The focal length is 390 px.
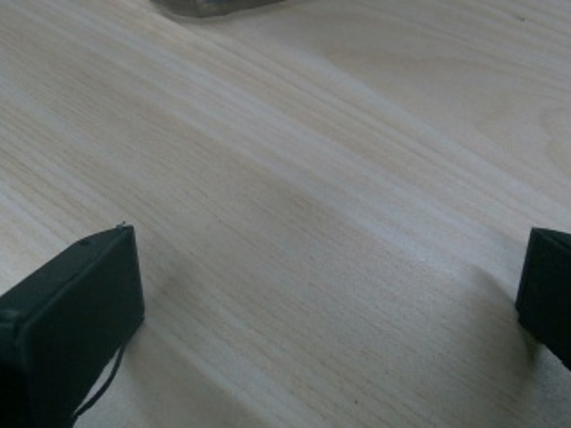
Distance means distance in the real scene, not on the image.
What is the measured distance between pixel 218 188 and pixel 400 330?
0.06 m

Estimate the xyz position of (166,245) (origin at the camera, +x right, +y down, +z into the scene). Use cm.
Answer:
(-3.2, 0.8, 10.6)

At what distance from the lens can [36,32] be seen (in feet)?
0.48

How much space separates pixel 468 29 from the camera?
0.467 feet

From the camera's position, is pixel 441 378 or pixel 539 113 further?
pixel 539 113

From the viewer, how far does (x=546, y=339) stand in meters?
0.08

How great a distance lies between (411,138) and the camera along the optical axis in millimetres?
120

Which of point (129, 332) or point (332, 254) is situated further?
point (332, 254)

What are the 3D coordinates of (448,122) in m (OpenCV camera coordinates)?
(0.052, -0.030, 0.123)

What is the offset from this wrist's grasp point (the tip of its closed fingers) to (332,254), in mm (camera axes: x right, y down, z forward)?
(1, 4, -8)

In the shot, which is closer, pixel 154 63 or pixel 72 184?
pixel 72 184

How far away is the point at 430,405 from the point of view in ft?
0.28

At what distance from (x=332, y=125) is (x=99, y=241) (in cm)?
7.9

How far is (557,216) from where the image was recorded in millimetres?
107

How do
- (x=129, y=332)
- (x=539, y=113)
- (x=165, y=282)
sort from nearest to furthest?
(x=129, y=332) → (x=165, y=282) → (x=539, y=113)

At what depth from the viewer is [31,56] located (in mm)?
140

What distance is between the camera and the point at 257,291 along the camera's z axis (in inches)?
3.92

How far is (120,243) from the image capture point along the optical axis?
7.1 cm

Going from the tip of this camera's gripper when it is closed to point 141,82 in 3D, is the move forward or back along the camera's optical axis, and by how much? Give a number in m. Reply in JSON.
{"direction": "forward", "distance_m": 0.021}

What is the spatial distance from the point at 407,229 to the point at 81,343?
8.2 centimetres

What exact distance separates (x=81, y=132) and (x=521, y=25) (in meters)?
0.16

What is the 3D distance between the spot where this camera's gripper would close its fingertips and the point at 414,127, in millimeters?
46

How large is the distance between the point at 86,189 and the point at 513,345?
12.2 centimetres

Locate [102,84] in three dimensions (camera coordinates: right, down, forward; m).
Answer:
(-0.062, -0.044, 0.133)

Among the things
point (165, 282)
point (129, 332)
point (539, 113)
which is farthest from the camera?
point (539, 113)

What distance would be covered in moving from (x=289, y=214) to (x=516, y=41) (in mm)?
109

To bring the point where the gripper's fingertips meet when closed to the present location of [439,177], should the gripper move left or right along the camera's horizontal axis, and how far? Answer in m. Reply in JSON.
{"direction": "right", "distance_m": 0.034}
